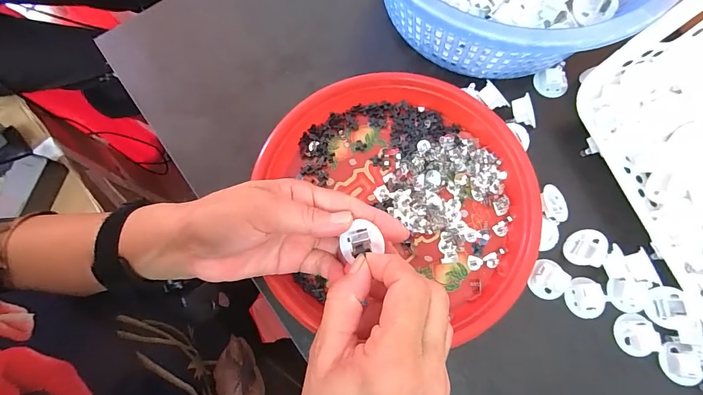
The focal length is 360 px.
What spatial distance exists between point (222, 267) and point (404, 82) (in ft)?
0.753

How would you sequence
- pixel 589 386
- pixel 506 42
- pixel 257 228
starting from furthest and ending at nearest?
pixel 589 386, pixel 506 42, pixel 257 228

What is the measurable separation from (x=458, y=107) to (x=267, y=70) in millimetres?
197

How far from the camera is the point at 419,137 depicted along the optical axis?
1.106 ft

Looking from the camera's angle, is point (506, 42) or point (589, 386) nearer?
point (506, 42)

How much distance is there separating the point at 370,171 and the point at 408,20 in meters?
0.140

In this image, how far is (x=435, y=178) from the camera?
1.066ft

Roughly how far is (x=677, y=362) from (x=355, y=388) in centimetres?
28.4

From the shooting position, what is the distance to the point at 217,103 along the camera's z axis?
36.3 centimetres

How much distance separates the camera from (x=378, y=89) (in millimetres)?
342

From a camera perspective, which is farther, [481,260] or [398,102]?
[398,102]

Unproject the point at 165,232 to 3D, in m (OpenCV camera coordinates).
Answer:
(-0.121, 0.023, 0.232)

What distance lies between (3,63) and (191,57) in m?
0.474

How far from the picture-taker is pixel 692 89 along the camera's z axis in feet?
0.940

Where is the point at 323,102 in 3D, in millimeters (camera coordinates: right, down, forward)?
(-26, -88, 333)

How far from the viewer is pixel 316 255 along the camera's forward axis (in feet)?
0.860

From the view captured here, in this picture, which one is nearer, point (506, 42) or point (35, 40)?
point (506, 42)

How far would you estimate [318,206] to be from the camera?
240mm

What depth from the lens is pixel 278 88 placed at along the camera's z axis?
1.207ft

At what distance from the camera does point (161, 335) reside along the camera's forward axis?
308mm

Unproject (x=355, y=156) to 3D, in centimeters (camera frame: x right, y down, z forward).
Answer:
(0.4, -3.9, 33.8)

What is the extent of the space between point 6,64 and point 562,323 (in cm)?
87.8

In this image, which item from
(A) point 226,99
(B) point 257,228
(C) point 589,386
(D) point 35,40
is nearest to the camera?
(B) point 257,228
